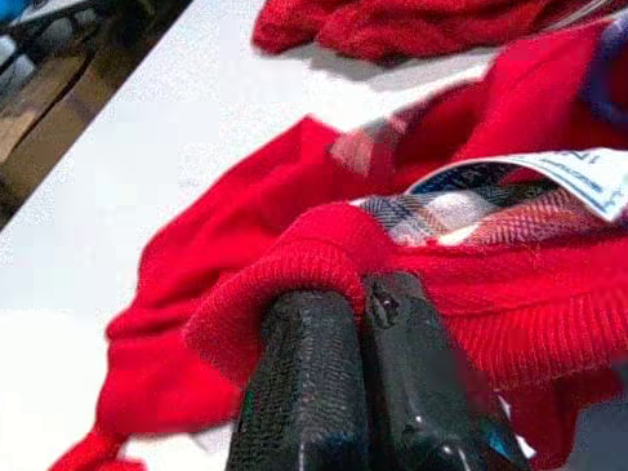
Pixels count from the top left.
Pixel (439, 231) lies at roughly 12.0 centimeters from the camera.
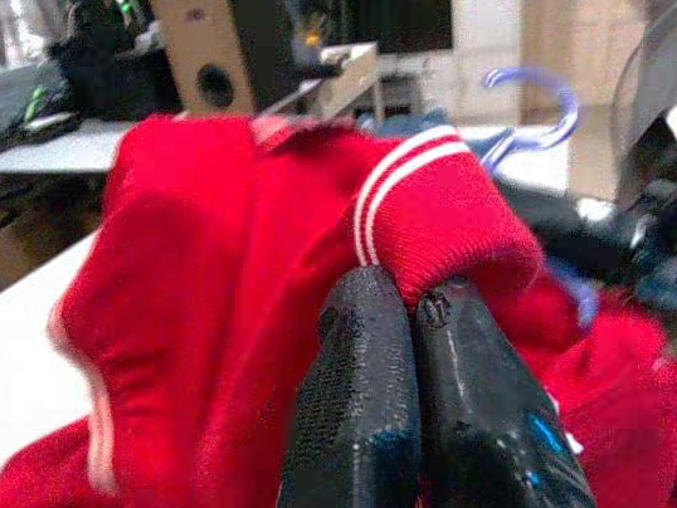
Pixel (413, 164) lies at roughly 10.1 centimeters from the camera.
